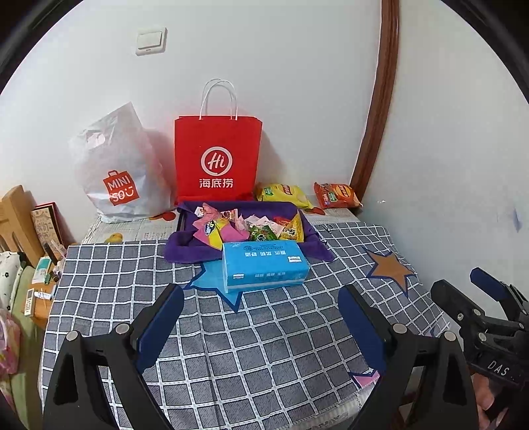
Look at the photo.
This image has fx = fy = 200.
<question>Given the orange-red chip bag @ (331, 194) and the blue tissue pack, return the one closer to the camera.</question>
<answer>The blue tissue pack is nearer the lens.</answer>
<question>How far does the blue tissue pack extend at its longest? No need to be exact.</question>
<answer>160 millimeters end to end.</answer>
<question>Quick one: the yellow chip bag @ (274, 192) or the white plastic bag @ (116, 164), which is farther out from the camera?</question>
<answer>The yellow chip bag sits farther back.</answer>
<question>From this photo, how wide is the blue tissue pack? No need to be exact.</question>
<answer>Something like 94 millimeters.</answer>
